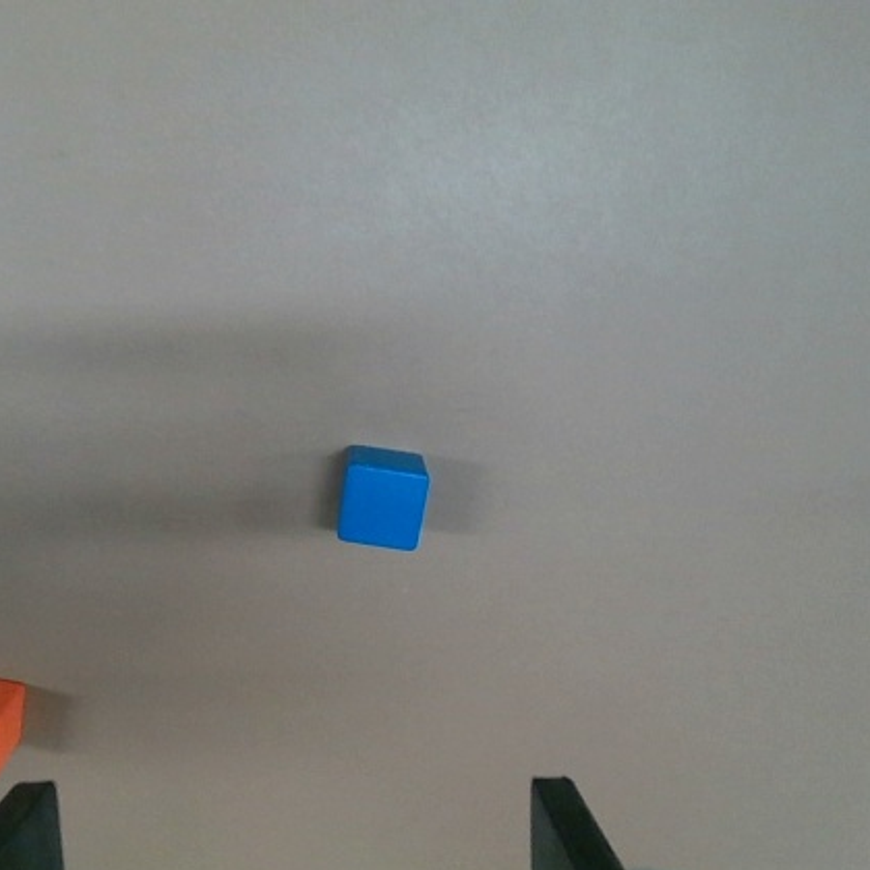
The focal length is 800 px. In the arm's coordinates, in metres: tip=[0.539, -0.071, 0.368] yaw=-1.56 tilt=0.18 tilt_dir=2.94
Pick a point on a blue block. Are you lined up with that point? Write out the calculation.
Blue block: at (388, 481)
Spot straight below the gripper: (347, 428)
Error right in the image ~ 0.026 m
Error up in the image ~ -0.022 m
Image right, in the arm's axes = (cos(yaw), sin(yaw)) = (cos(-1.56), sin(-1.56)) = (0.011, -1.000)
Image up, in the arm's axes = (-sin(yaw), cos(yaw)) = (1.000, 0.011)
Move = error right * image right + error up * image up = 0.026 * (0.011, -1.000) + (-0.022) * (1.000, 0.011) = (-0.022, -0.026) m
Goal = tip + move = (0.539, -0.071) + (-0.022, -0.026) = (0.517, -0.097) m
Distance to move = sqrt((-0.022)**2 + (-0.026)**2) = 0.034 m
Lined up (within 0.02 m)? 0.034 >= 0.02, so no
